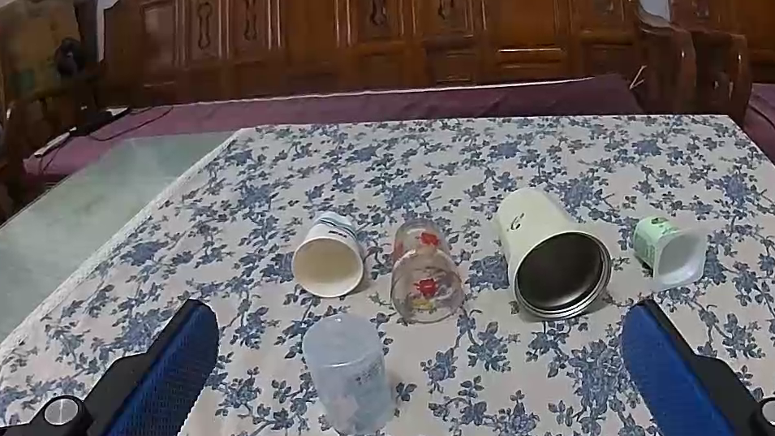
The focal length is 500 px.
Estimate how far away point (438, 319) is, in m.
0.455
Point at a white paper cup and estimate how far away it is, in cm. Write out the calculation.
Position in the image: (325, 259)
Edges: (303, 238), (361, 277)
Apparent size = sqrt((361 - 303)^2 + (277 - 238)^2) = 70 px
Real size: about 7.2 cm
Distance = focal length * real size / apparent size = 500 * 7.2 / 70 = 51.4 cm
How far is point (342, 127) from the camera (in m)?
0.961
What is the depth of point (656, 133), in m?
0.783
